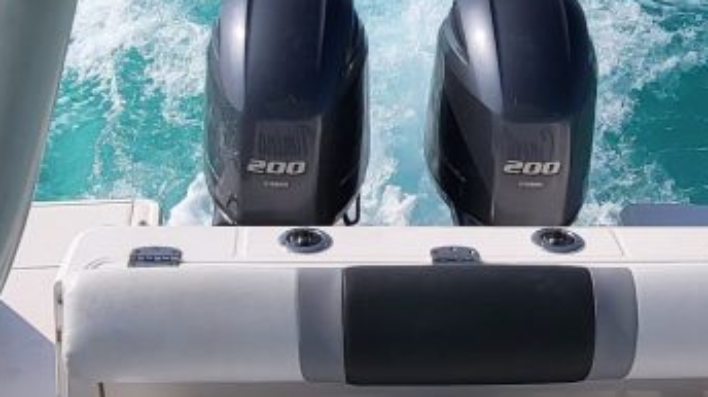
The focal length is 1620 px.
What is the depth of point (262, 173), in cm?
358.7
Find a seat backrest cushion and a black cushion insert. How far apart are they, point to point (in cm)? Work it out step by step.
Seat backrest cushion: pixel (449, 323), depth ≈ 302.1 cm
Black cushion insert: pixel (468, 326), depth ≈ 302.4 cm
Offset in the image plane ≈ 3.5 cm
Depth offset = 302.4 - 302.1 = 0.3 cm
Straight-line distance = √(offset in the image plane² + depth offset²) = √(3.5² + 0.3²) = 3.5 cm
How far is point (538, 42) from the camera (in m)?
3.775
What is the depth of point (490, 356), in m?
3.028
